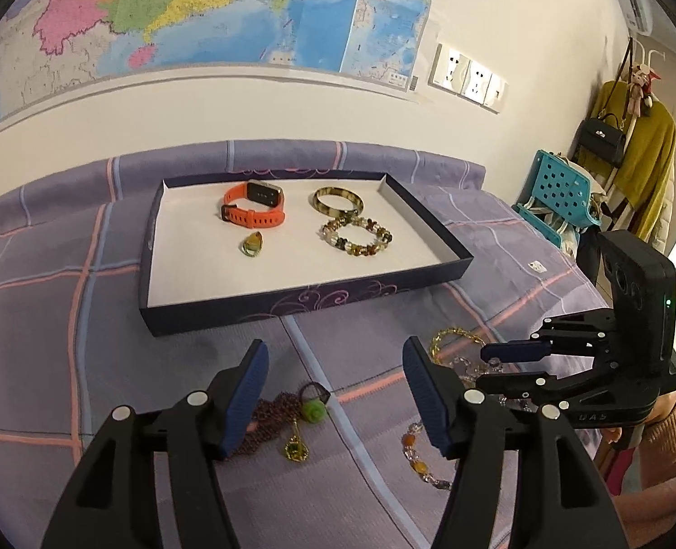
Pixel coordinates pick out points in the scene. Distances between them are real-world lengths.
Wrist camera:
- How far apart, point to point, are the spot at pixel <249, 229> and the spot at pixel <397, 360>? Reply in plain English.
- Best guess: 18.2 cm.
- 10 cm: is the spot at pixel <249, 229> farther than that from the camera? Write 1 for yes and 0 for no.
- 1
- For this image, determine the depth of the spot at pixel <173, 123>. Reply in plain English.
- About 27.8 cm.
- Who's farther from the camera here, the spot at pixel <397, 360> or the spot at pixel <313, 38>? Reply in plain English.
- The spot at pixel <313, 38> is further away.
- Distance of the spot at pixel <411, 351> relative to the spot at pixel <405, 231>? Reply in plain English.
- I get 24.0 cm.
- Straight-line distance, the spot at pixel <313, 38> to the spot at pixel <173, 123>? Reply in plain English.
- 21.9 cm
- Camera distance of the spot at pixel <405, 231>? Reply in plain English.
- The camera is 32.7 cm from the spot at pixel <405, 231>.
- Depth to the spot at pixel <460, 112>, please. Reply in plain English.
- I'd say 46.7 cm.
